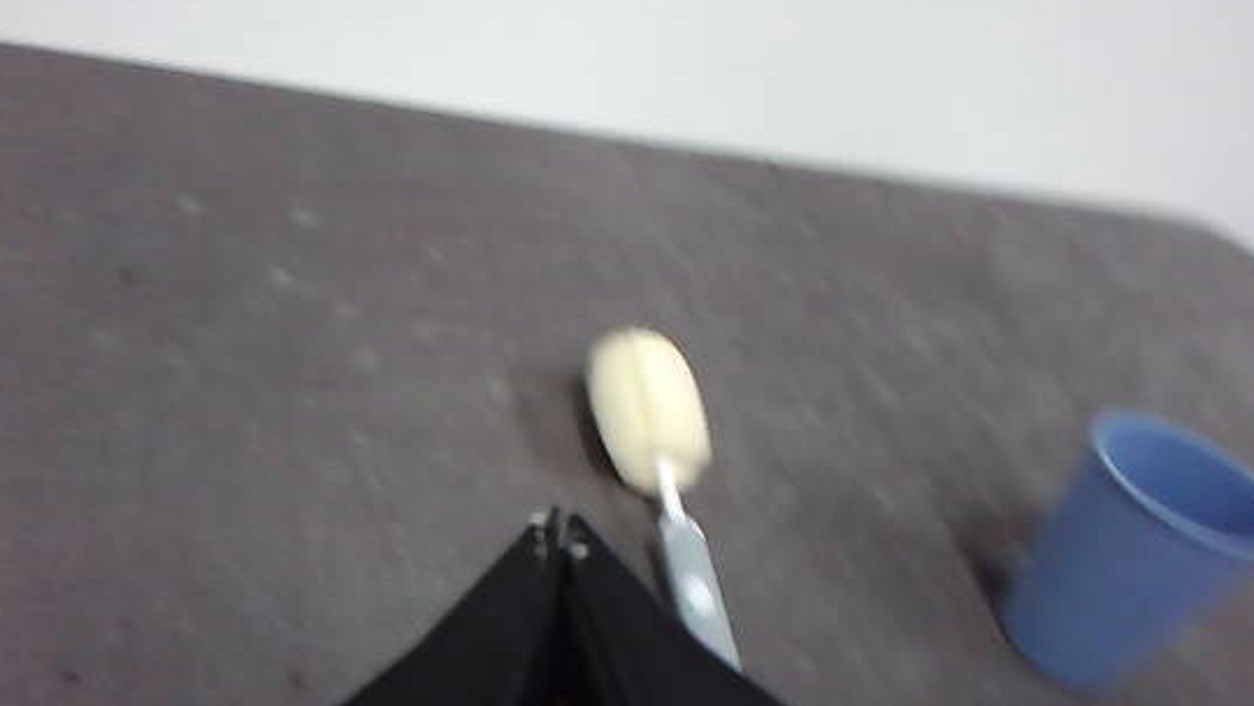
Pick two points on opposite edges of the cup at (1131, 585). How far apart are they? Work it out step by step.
Real size ≈ 12.3 cm
Edge pixels: (1072, 685), (1215, 446)
Size in pixels = sqrt((1215 - 1072)^2 + (685 - 446)^2) = 279 px
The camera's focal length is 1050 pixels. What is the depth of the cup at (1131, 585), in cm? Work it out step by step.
Distance = focal length * real size / size in pixels = 1050 * 12.3 / 279 = 46.3 cm
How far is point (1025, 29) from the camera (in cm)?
88.2
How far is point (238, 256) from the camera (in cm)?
57.5
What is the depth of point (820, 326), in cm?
69.3
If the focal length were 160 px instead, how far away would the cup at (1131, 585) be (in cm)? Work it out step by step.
Distance = focal length * real size / size in pixels = 160 * 12.3 / 279 = 7.1 cm
